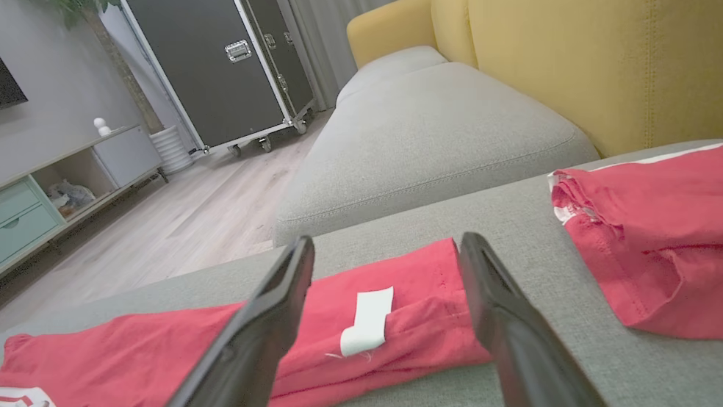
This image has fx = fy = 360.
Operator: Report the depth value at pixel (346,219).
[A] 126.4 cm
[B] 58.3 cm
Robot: B
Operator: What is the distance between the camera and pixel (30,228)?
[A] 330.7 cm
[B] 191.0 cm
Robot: B
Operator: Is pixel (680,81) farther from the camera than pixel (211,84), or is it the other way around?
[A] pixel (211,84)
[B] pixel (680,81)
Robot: A
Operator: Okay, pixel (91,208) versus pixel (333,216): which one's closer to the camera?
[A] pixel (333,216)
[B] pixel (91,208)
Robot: A
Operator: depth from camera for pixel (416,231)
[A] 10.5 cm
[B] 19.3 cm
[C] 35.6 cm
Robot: C
